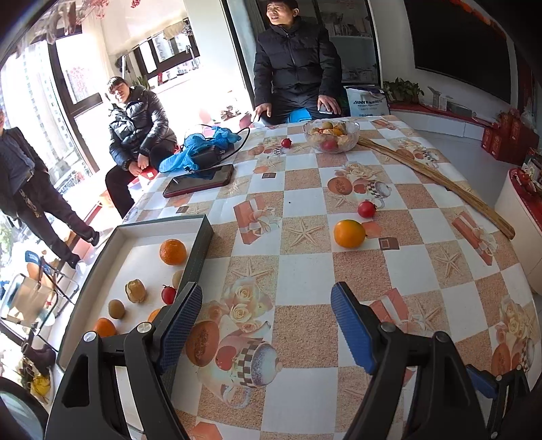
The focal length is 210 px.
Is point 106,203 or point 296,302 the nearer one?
point 296,302

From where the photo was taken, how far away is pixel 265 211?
0.313m

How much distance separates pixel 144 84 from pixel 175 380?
2.726 meters

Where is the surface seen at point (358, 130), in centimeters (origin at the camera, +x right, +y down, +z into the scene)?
(18.8, -20.5, 35.9)

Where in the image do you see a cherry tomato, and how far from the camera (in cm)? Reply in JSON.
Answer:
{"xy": [168, 294], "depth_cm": 21.7}

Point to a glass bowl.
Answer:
(331, 135)

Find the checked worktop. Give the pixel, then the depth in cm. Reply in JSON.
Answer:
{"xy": [305, 278], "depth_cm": 22.2}

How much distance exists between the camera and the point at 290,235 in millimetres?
269

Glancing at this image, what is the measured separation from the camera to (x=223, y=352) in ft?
0.584

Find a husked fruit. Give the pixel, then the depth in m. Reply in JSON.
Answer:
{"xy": [136, 290], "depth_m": 0.225}

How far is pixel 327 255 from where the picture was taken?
23.5 cm

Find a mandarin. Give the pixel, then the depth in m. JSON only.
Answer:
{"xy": [173, 251], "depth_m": 0.253}

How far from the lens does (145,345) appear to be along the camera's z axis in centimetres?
6.1

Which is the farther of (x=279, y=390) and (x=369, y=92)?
(x=369, y=92)

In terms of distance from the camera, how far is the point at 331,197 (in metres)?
0.303

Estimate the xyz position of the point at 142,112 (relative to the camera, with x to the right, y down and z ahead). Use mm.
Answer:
(-834, -801, 1052)

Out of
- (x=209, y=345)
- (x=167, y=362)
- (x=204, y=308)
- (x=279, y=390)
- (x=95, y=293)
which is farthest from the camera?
(x=95, y=293)

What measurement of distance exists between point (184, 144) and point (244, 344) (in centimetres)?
53.5

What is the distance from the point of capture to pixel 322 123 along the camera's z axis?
41.7 centimetres

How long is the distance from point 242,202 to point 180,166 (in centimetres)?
25.7

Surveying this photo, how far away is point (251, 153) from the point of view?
47.5 cm

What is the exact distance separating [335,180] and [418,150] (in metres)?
0.248

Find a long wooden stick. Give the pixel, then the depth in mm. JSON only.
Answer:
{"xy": [437, 179], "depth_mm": 267}
